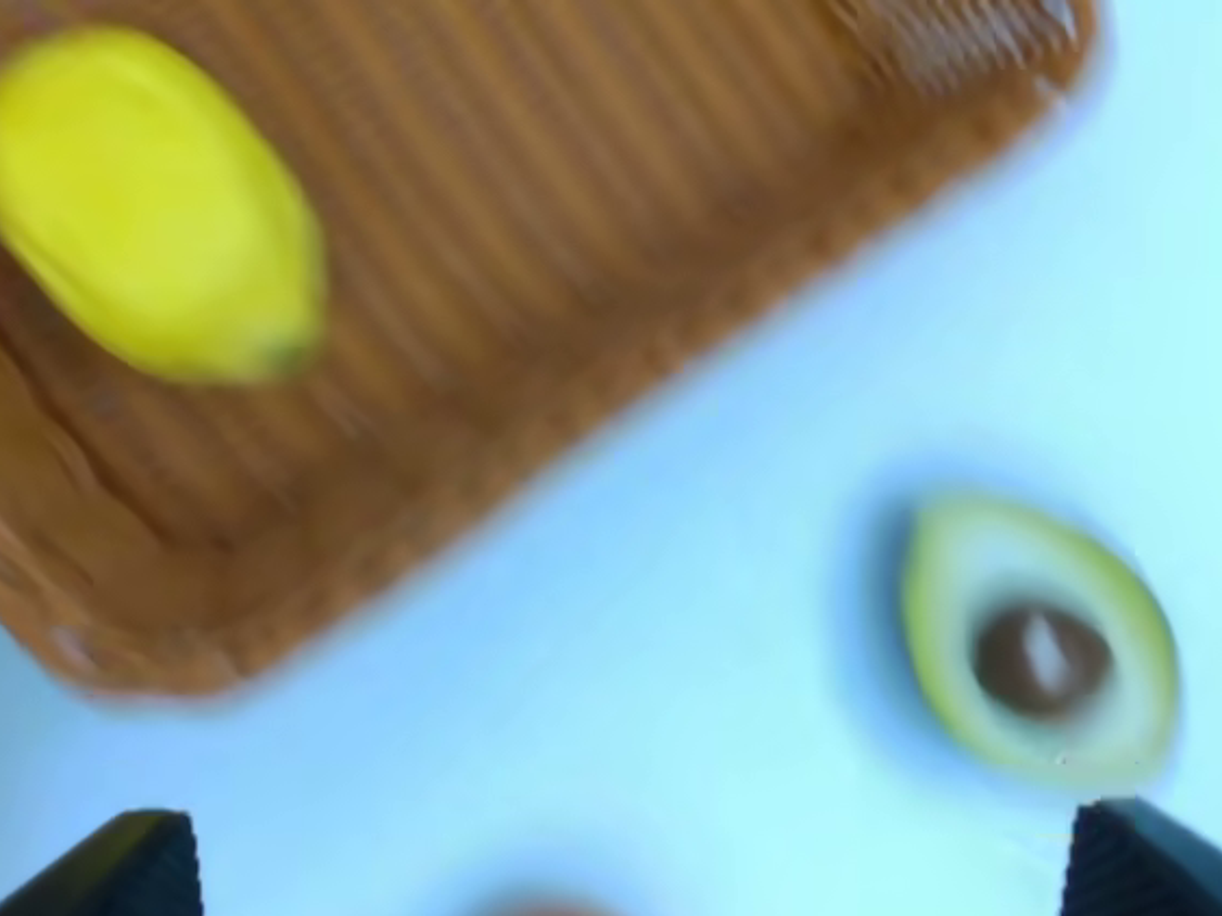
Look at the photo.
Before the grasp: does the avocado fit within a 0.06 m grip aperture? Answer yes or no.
no
